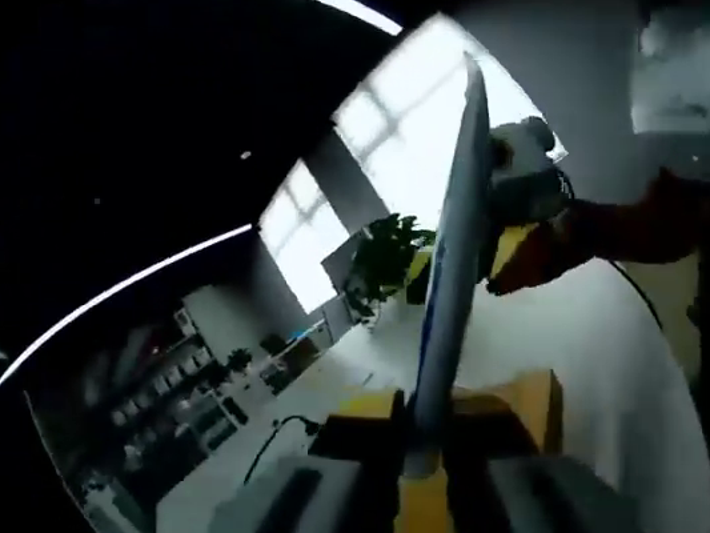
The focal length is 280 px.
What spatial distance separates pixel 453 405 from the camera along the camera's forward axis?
0.087m

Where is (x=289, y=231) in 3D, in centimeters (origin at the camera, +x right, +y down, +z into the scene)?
(-102.7, -54.2, 426.4)

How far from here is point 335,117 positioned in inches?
120.65

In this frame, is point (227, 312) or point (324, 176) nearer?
point (324, 176)

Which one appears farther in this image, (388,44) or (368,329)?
(388,44)

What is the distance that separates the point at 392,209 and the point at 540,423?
9.729ft

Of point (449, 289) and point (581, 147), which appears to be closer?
point (449, 289)

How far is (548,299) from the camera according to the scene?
37.3cm

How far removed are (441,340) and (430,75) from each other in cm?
290.4

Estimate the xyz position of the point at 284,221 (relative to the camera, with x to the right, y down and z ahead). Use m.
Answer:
(-1.123, -0.690, 4.274)

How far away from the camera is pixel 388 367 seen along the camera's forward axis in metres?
0.589

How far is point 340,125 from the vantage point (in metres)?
3.058

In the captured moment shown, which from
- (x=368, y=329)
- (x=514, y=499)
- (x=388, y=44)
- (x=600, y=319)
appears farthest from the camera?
(x=388, y=44)

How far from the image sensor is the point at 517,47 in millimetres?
1564

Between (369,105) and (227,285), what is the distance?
3.956 m

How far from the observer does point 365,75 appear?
8.571 feet

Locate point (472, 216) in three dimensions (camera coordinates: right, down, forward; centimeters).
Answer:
(3.9, -1.7, 8.8)

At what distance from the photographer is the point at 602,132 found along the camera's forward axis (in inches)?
54.98

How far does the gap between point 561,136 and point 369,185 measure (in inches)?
81.63

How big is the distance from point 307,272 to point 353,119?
7.773 feet

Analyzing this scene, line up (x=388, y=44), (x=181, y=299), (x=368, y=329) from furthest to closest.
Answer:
(x=181, y=299), (x=388, y=44), (x=368, y=329)

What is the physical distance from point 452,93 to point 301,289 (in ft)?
11.821

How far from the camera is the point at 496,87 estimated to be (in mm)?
1868
